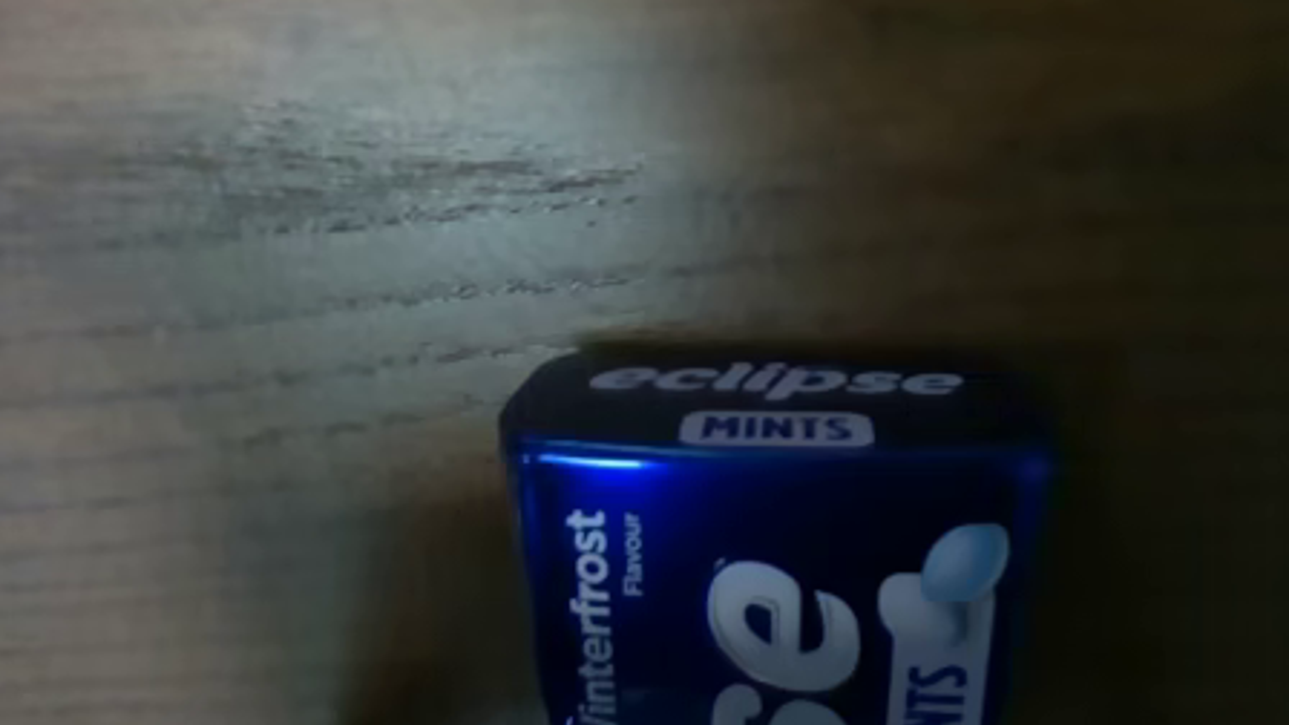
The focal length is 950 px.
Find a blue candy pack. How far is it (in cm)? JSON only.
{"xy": [778, 504], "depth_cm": 6.5}
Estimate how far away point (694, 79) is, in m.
0.074
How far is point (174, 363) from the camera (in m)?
0.084
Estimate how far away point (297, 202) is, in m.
0.078
